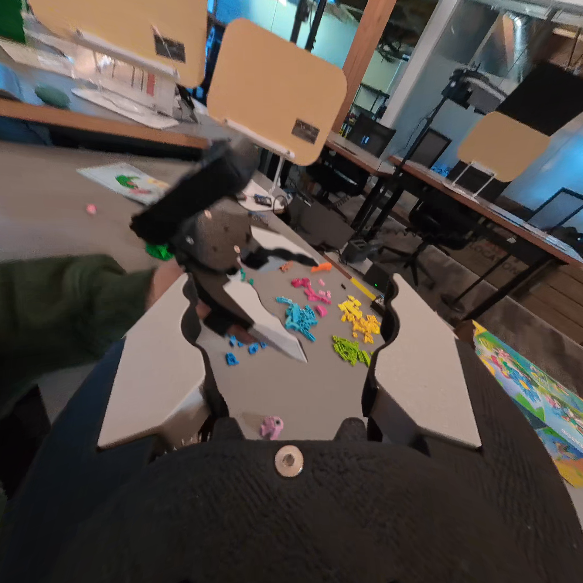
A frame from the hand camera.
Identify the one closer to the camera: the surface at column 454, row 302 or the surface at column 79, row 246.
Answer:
The surface at column 79, row 246.
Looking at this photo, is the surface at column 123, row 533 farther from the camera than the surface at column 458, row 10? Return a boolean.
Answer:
False
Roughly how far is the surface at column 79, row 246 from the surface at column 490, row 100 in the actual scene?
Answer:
Somewhere around 193 centimetres.
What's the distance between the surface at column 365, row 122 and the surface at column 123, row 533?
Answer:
Estimated: 304 centimetres.
